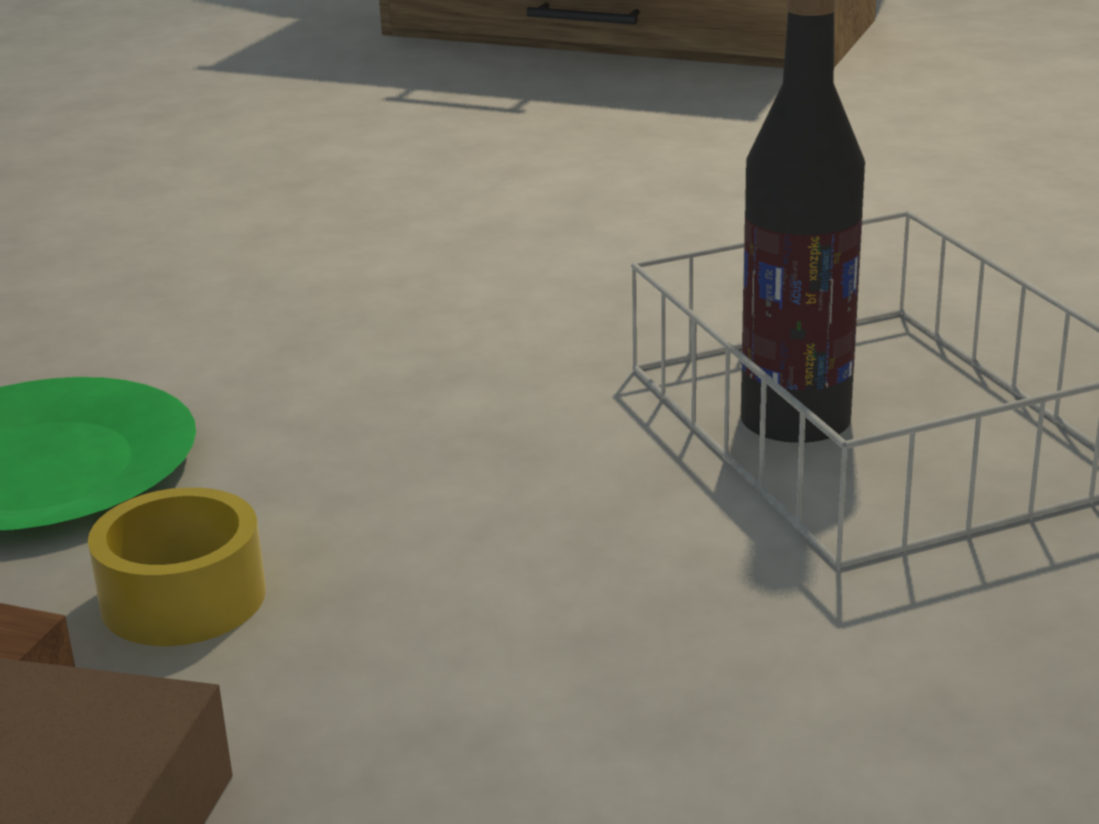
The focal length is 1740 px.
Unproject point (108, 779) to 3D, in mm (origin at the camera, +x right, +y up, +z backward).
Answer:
(-201, -167, -794)

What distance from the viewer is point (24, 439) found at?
120.5cm

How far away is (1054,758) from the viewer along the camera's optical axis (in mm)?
876

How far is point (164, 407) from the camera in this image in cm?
121.7

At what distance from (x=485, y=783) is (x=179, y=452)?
0.388m

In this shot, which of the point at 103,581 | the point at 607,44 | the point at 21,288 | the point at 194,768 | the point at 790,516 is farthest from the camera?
the point at 607,44

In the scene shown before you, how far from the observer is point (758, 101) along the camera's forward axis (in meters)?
1.828

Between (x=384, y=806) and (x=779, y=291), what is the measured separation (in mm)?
445

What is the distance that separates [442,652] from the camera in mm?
973

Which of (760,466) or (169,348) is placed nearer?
(760,466)

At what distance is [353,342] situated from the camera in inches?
52.56

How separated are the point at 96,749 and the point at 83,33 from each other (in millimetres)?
1520

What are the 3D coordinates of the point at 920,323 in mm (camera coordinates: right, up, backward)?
(281, 67, -1321)

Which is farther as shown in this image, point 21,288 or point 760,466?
point 21,288

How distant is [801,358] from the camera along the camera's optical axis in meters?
1.144

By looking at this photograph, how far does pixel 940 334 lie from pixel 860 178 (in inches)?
9.31

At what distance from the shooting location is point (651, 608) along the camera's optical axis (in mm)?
1005

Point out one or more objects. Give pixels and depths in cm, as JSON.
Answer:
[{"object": "bottle", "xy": [802, 241], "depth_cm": 110.5}]
